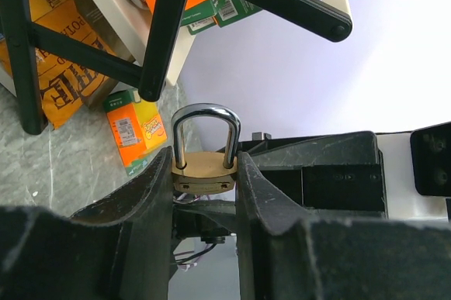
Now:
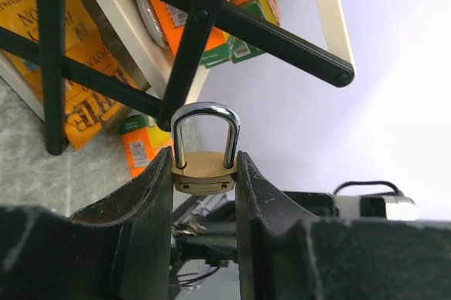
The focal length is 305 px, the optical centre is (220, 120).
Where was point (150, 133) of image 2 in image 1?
[136, 109]
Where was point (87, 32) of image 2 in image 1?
[60, 1]
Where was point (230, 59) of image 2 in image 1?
[216, 22]
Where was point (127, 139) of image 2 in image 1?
[113, 116]
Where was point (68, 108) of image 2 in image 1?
[43, 83]
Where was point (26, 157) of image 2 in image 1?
[0, 137]
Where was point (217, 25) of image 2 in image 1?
out of view
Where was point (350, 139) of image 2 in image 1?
[345, 109]
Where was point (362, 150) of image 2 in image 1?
[357, 120]
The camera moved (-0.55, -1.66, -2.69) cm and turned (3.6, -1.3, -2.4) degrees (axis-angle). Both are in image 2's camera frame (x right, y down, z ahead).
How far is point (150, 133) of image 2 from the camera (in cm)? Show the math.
Same point in image 1: (136, 109)
Lens distortion: small
Corrected for the turn = (136, 109) rotated by (-3.6, 1.3, 2.4) degrees = (144, 125)
Parallax in y = 125 − 133 = -8 px, too small to triangulate
Depth by eye ≈ 58.2 cm
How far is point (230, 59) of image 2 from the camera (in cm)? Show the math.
Same point in image 1: (216, 22)
Lens distortion: small
Corrected for the turn = (216, 22) rotated by (-3.6, 1.3, 2.4) degrees = (227, 43)
Parallax in y = 43 − 59 = -16 px
Pixels from centre = 43 − 120 = -77 px
Depth = (focal length × move down − pixels from centre × move ahead) / parallax = (305 × (-1.66) − (-77) × (-2.69)) / (-16) = (-506.3 − 207.13) / (-16) = -713.43 / (-16) = 44.6 cm
